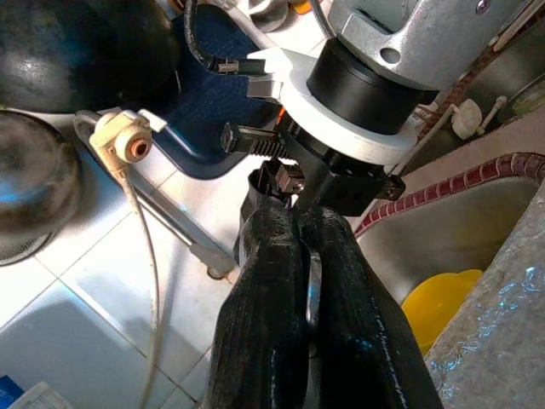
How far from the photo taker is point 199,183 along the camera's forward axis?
0.60 metres

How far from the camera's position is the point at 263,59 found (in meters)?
0.16

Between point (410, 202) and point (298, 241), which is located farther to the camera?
point (410, 202)

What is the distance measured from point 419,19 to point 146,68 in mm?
452

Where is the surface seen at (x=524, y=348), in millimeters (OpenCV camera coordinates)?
(94, 54, 128)

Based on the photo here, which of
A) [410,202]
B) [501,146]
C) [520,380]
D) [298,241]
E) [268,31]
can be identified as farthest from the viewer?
[268,31]

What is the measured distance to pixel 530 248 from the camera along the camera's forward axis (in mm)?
158

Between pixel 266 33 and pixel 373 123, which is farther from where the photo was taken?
pixel 266 33

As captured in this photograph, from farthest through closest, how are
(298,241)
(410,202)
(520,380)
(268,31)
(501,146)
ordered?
1. (268,31)
2. (410,202)
3. (501,146)
4. (520,380)
5. (298,241)

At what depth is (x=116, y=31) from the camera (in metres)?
0.45

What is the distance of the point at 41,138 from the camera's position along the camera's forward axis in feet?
1.42

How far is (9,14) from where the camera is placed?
390 mm

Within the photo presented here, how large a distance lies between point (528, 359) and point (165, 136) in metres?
0.53

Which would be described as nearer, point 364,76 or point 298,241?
point 298,241

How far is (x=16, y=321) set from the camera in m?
0.47

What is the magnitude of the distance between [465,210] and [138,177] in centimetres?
47.3

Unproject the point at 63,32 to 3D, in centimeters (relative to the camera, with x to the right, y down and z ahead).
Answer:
(-25.5, -20.9, 41.1)

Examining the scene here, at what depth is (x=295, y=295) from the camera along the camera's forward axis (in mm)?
61

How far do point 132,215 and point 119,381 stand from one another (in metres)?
0.24

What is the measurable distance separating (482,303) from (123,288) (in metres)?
0.50

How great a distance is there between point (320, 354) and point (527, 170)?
29.7 cm

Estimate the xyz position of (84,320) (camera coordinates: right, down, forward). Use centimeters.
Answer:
(-27.6, 16.8, 49.7)

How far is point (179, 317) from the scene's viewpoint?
52.9 centimetres
